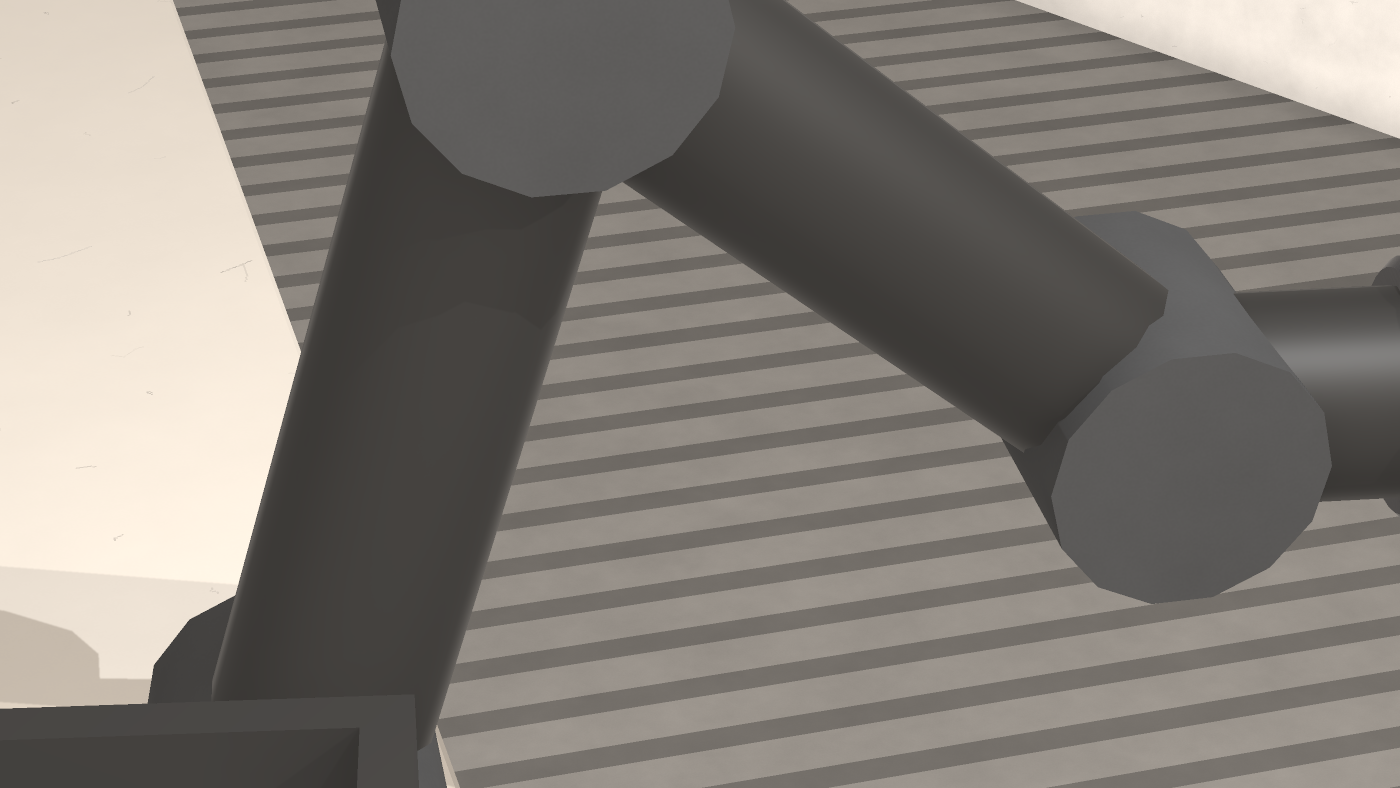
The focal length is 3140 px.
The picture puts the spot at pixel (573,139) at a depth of 71.0 centimeters.
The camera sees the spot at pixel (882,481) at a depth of 230.9 centimeters.
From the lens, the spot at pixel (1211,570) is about 84.3 centimeters away.
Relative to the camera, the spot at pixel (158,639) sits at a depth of 105.8 centimeters.
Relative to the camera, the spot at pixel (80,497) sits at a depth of 113.6 centimeters.
